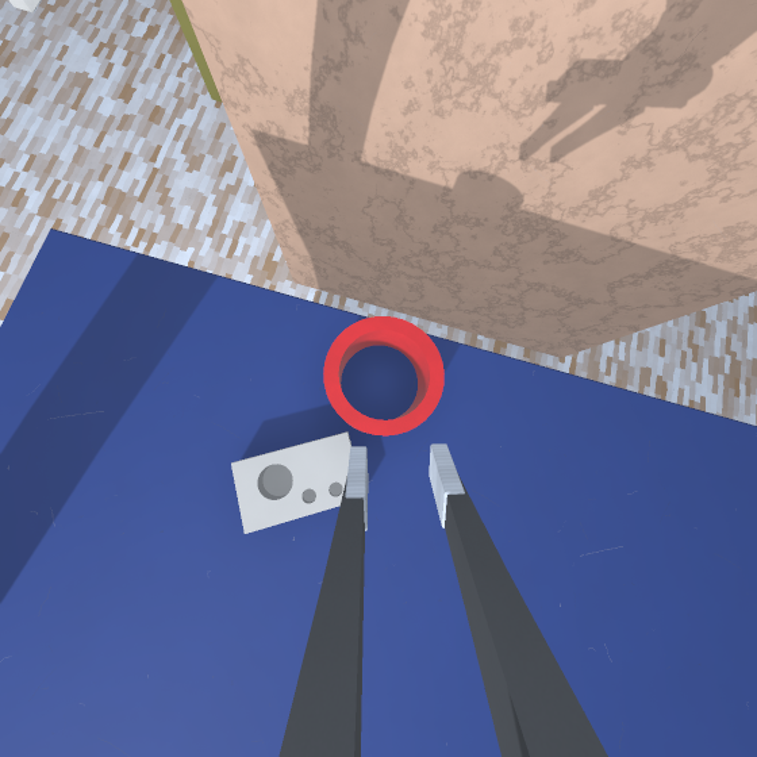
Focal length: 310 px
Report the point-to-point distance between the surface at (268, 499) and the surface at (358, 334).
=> 0.157 m
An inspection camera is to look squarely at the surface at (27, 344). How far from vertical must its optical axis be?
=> 0°
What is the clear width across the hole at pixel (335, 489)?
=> 0.012 m
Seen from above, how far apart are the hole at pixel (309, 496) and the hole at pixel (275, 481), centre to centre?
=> 0.031 m
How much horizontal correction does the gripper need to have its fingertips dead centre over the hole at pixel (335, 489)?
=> 0.050 m
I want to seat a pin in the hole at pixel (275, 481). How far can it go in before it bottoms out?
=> 0.015 m
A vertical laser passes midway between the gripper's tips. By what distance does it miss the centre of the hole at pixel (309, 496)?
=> 0.071 m
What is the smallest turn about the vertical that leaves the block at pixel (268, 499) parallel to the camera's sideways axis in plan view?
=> 15°
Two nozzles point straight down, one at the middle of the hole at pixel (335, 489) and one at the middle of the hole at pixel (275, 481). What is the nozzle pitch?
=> 0.051 m
